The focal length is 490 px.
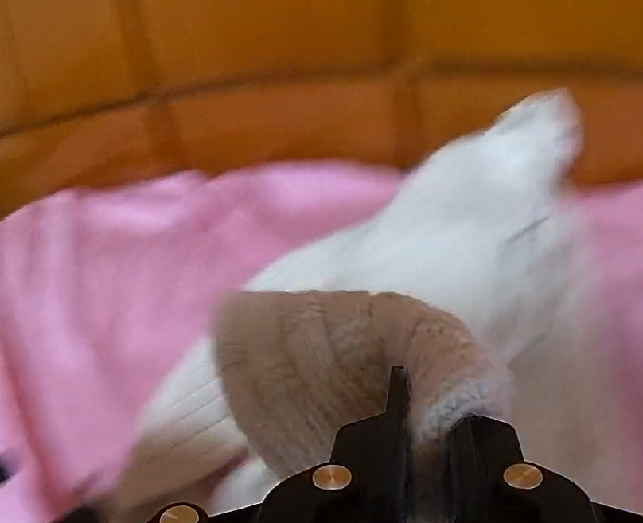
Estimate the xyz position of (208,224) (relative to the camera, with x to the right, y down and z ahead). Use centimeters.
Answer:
(-13.9, -4.4, 58.3)

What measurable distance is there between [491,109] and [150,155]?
0.530m

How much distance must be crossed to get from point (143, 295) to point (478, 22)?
0.452m

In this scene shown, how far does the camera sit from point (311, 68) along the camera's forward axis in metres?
0.558

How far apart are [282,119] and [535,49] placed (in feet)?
1.079

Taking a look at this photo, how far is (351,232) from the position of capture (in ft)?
1.424

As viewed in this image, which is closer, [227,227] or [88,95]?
[227,227]

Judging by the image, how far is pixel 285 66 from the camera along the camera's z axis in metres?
0.569

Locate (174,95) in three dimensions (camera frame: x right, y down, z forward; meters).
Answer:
(-0.222, -0.236, 0.660)

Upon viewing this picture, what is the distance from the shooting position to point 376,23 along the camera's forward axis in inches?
19.36

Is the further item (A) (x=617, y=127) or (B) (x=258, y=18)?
(B) (x=258, y=18)

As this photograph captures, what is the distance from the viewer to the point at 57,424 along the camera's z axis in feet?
1.219

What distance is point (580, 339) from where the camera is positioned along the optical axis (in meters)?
0.297

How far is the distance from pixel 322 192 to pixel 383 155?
0.301 ft

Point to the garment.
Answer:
[344,351]

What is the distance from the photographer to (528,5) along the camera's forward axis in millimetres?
411

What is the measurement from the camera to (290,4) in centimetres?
51.3
